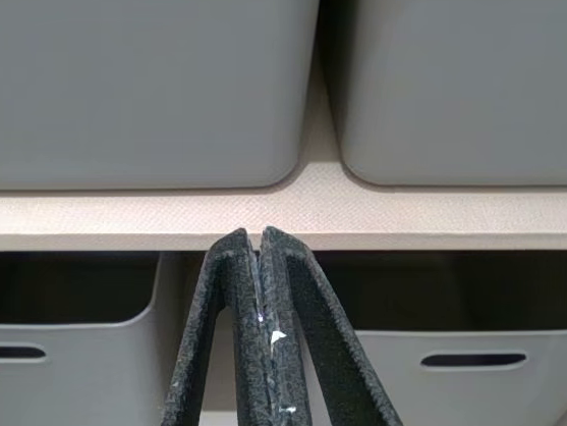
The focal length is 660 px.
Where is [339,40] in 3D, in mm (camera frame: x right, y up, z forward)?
(30, 98, 399)

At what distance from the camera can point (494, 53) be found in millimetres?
352

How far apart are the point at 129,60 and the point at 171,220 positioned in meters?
0.103

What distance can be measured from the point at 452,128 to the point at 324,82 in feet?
0.428

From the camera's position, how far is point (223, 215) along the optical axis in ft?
1.325

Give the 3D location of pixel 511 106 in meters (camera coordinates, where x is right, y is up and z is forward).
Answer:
(0.120, 0.056, 0.378)

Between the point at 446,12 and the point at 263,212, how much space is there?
14.9 cm

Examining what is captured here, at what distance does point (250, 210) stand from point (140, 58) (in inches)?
4.59

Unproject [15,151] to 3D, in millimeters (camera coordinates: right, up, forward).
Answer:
(-157, 36, 376)

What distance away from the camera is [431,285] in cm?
79.2

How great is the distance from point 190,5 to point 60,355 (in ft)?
0.977

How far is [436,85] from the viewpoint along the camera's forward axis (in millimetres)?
365

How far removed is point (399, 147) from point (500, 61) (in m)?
0.069

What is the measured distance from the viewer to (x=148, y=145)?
379 millimetres

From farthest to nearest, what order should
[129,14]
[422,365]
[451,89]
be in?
[422,365] > [451,89] > [129,14]

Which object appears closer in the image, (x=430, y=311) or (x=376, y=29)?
(x=376, y=29)

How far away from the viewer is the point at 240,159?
39.3 cm

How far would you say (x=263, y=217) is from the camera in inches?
15.94

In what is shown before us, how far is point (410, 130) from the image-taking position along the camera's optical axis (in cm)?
38.6

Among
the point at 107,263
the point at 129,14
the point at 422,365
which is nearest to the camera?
the point at 129,14

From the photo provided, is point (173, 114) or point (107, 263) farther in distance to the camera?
point (107, 263)

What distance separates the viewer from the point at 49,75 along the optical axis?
0.339 metres

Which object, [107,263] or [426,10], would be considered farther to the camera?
[107,263]
